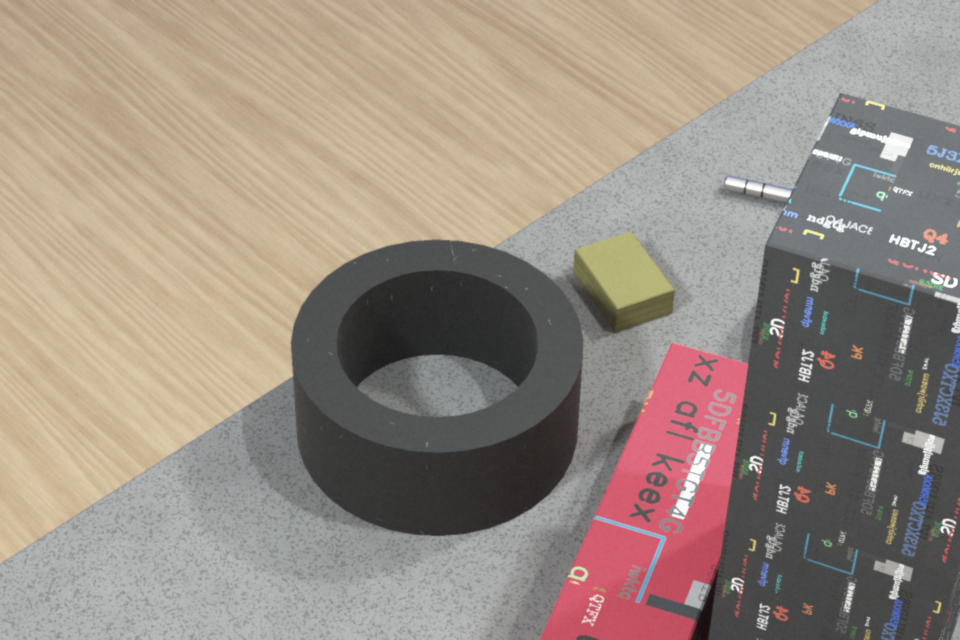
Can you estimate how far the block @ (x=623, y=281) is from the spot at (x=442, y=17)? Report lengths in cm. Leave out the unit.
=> 160.3
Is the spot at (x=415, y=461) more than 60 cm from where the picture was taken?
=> yes
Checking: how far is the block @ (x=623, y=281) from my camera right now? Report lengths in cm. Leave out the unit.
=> 93.6
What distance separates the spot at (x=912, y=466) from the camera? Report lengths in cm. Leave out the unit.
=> 68.4
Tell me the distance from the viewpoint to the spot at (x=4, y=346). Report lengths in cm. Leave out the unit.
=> 215.6
